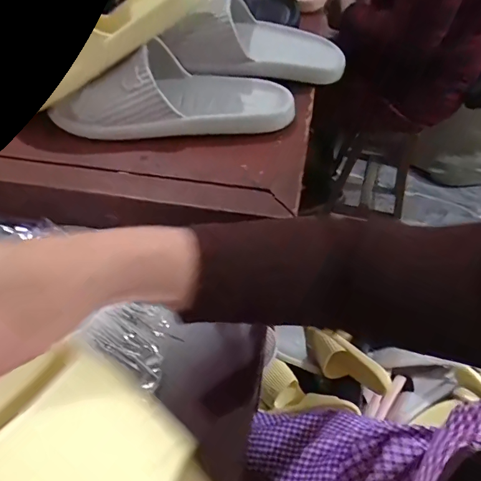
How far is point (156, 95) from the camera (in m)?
0.410
